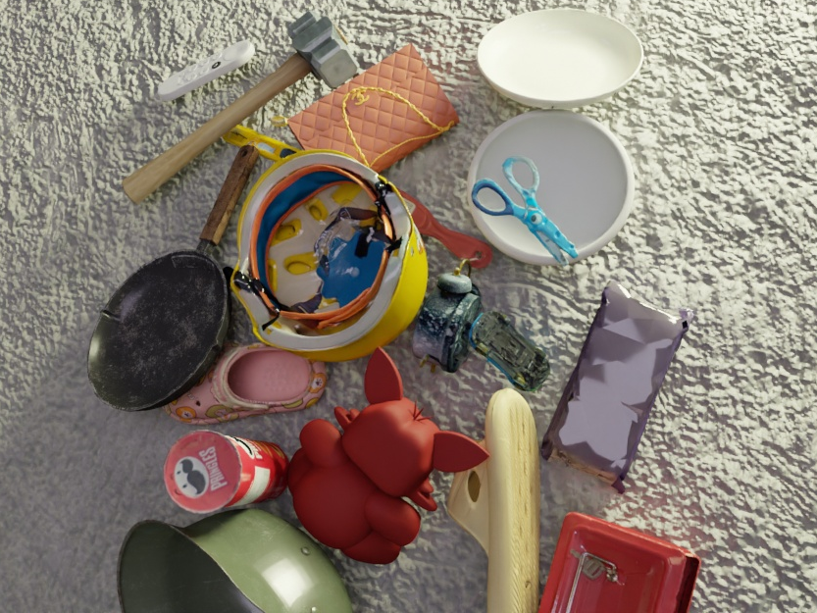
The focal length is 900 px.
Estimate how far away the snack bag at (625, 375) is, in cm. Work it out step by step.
Opposite edges: (647, 304), (582, 469)
Real span across the view ≈ 18.5 cm
Span in the image = √((647 − 582)² + (469 − 304)²) = 177 px
Depth = focal length × real span / span in the image = 900 × 18.5 / 177 = 94.1 cm
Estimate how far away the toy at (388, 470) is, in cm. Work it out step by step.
Opposite edges: (430, 418), (316, 540)
Real span across the view ≈ 17.1 cm
Span in the image = √((430 − 316)² + (540 − 418)²) = 167 px
Depth = focal length × real span / span in the image = 900 × 17.1 / 167 = 92.2 cm
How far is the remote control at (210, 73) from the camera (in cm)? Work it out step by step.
Opposite edges: (155, 96), (254, 46)
Real span across the view ≈ 13.9 cm
Span in the image = √((254 − 155)² + (96 − 46)²) = 111 px
Depth = focal length × real span / span in the image = 900 × 13.9 / 111 = 112.7 cm
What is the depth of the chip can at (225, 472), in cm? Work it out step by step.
Opposite edges: (163, 472), (286, 472)
Real span across the view ≈ 12.4 cm
Span in the image = 286 − 163 = 123 px
Depth = focal length × real span / span in the image = 900 × 12.4 / 123 = 90.7 cm
